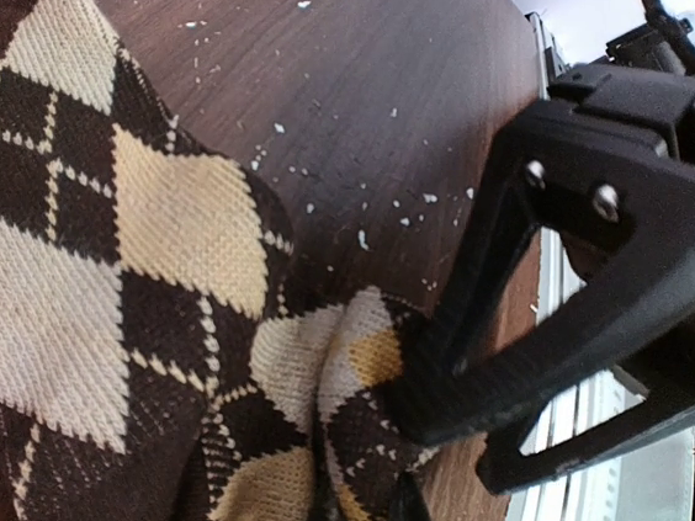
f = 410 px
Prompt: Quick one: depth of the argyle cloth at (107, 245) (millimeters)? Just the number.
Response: 74

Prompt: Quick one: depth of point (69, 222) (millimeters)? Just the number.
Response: 72

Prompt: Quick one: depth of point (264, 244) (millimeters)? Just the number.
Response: 82

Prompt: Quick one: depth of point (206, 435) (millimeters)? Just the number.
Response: 75

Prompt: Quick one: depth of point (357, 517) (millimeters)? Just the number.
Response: 70

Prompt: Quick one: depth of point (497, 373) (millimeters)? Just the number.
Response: 72

